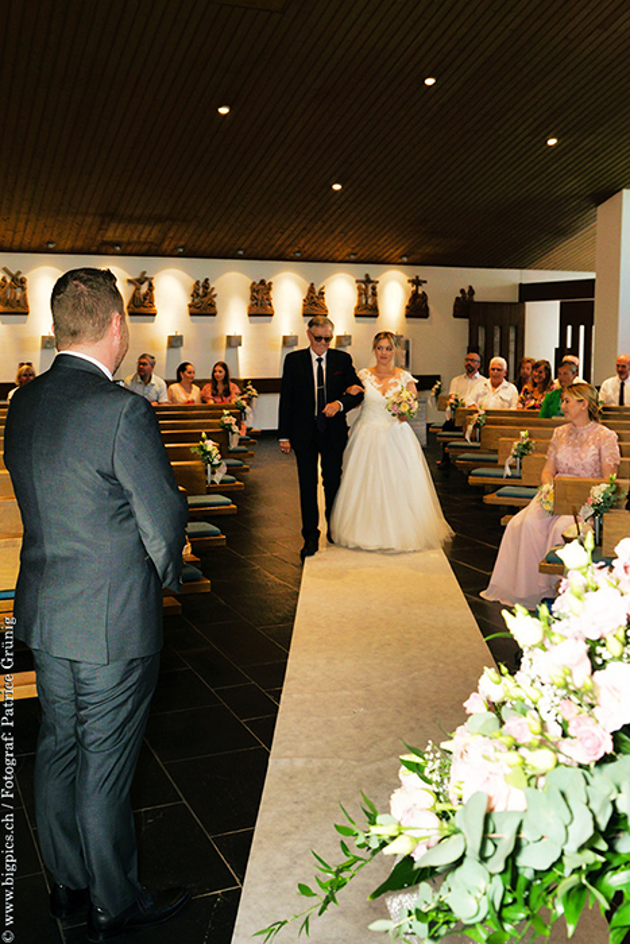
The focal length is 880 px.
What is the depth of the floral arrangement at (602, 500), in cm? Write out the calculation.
Edge pixels: (579, 513), (619, 488)
True span ~ 25.1 cm
Apparent span = sqrt((619 - 579)**2 + (513 - 488)**2) = 47 px
Depth = focal length * true span / apparent span = 880 * 25.1 / 47 = 470.0 cm
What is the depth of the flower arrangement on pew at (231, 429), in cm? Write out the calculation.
Edge pixels: (223, 413), (237, 446)
True span ~ 33.4 cm
Apparent span = sqrt((237 - 223)**2 + (446 - 413)**2) = 36 px
Depth = focal length * true span / apparent span = 880 * 33.4 / 36 = 816.4 cm
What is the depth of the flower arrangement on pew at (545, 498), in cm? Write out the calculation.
Edge pixels: (549, 483), (549, 513)
True span ~ 18.1 cm
Apparent span = 513 - 483 = 30 px
Depth = focal length * true span / apparent span = 880 * 18.1 / 30 = 530.9 cm
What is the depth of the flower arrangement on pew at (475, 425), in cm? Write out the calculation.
Edge pixels: (480, 410), (469, 442)
True span ~ 36.2 cm
Apparent span = sqrt((480 - 469)**2 + (442 - 410)**2) = 34 px
Depth = focal length * true span / apparent span = 880 * 36.2 / 34 = 936.9 cm
